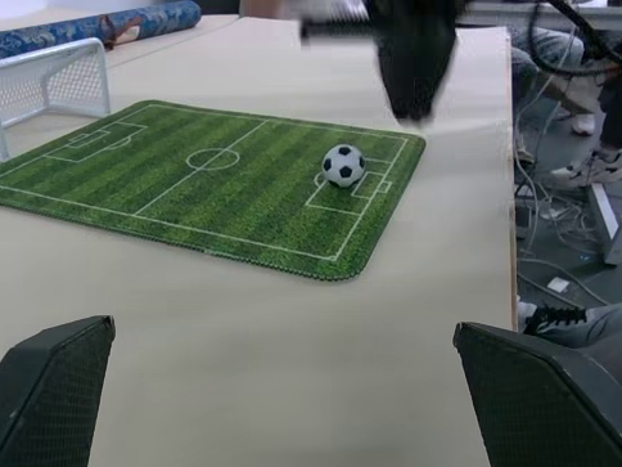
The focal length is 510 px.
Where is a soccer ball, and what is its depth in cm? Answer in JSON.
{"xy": [343, 164], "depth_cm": 27.6}
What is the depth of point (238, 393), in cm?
16.0
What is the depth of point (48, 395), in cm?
6.9
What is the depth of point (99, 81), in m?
0.376
